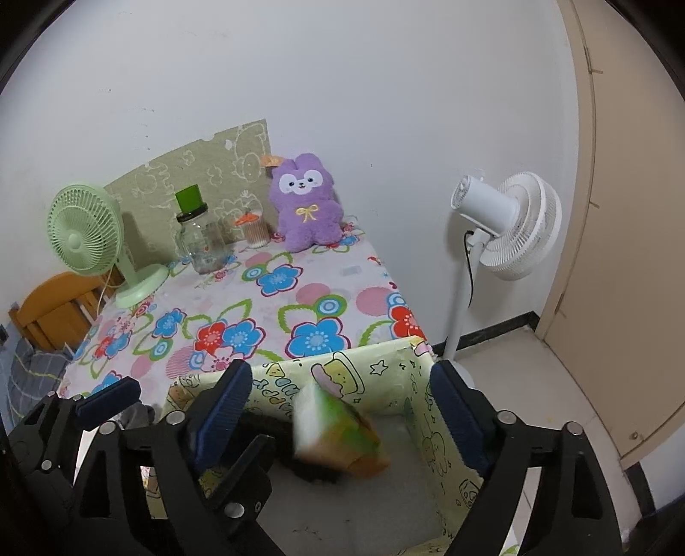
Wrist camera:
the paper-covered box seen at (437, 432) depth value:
13.4 centimetres
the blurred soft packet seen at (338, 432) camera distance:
15.9 centimetres
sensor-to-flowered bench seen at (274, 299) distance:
40.4 centimetres
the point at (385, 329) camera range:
31.8 centimetres
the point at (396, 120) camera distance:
52.5 centimetres
